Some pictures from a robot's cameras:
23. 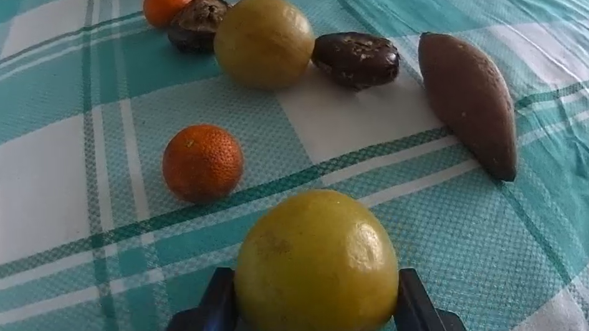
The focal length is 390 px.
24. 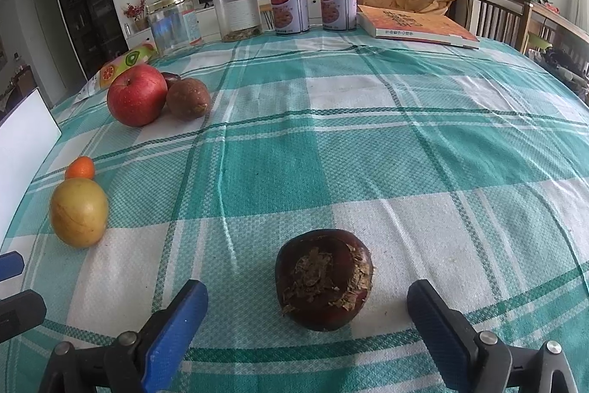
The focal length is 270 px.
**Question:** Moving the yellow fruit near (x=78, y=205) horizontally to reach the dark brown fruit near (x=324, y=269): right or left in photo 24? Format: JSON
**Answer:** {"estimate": "right"}

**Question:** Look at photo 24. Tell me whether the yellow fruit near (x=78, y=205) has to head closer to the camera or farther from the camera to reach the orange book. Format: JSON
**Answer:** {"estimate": "farther"}

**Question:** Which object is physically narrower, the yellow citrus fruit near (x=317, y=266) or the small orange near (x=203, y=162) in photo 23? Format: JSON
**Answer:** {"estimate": "small orange"}

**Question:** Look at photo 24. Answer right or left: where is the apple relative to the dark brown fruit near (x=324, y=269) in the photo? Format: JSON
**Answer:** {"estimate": "left"}

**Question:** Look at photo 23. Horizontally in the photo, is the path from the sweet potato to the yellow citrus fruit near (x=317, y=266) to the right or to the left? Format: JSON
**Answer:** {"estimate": "left"}

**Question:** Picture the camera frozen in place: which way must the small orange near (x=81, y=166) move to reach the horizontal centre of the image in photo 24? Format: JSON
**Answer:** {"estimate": "right"}

